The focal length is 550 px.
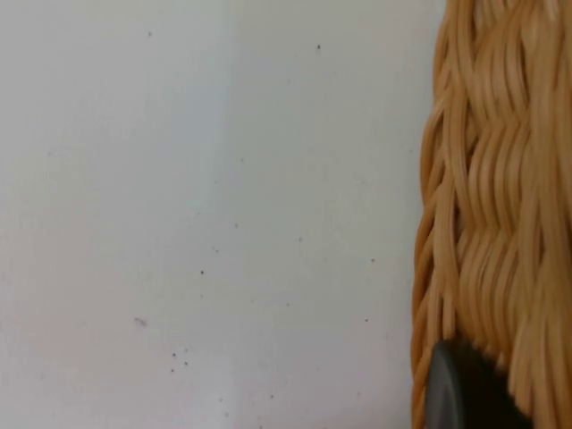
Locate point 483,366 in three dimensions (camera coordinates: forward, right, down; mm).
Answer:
(101, 36, 26)

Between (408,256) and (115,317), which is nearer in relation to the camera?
(115,317)

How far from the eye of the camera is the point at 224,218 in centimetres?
13.4

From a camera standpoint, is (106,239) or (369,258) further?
(369,258)

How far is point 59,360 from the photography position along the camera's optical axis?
12.2 cm

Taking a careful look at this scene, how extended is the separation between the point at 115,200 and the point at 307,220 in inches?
1.83

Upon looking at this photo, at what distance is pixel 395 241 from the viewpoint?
0.479 ft

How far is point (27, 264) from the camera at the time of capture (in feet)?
0.387

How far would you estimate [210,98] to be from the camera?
0.130 meters

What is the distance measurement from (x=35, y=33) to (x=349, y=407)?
0.382ft

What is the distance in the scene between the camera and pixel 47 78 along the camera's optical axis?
116mm

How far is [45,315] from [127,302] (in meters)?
0.017

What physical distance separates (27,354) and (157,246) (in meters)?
0.036

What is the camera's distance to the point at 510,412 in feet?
0.274

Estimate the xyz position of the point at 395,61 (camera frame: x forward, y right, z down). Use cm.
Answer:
(14.3, 2.8, -4.2)

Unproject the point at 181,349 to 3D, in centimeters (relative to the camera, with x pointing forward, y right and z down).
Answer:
(13.2, -2.6, 3.0)

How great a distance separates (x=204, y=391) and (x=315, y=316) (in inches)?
1.29

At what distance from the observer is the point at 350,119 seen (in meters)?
0.141

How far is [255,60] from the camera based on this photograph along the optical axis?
133 mm

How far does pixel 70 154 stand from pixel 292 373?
0.075 metres
